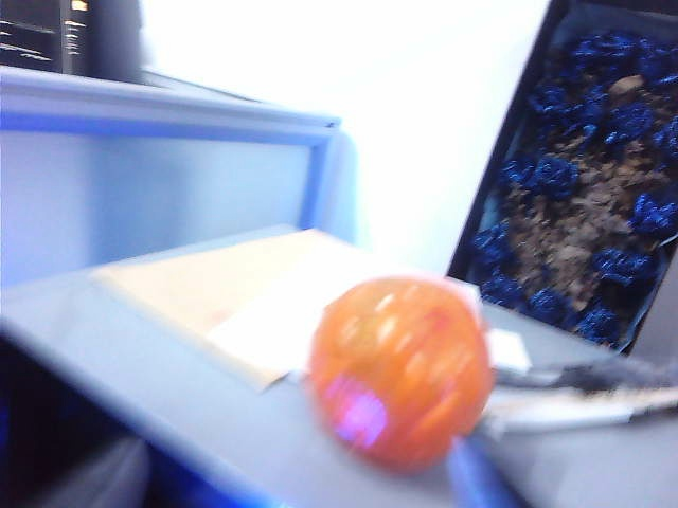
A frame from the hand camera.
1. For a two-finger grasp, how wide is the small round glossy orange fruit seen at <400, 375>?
74 mm.
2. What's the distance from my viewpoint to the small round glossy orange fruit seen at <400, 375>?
183 mm.
